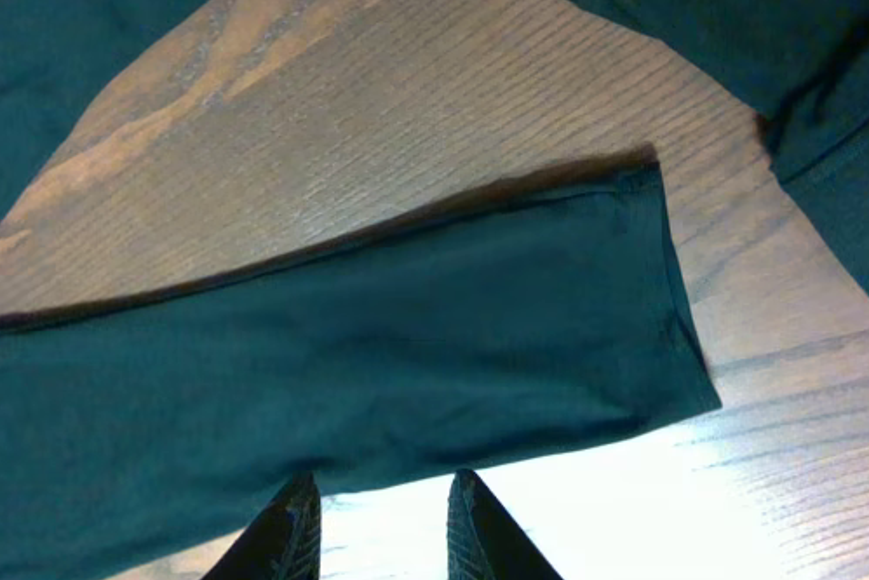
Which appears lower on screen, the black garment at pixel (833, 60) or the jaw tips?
In the photo, the jaw tips appear lower than the black garment at pixel (833, 60).
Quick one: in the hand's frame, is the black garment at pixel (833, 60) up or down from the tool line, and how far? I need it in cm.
For the arm to point straight at the black garment at pixel (833, 60), its up/down shift in the gripper's frame is 6.9cm up.
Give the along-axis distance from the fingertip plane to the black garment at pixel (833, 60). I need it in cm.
The along-axis distance from the fingertips to the black garment at pixel (833, 60) works out to 14.4cm.
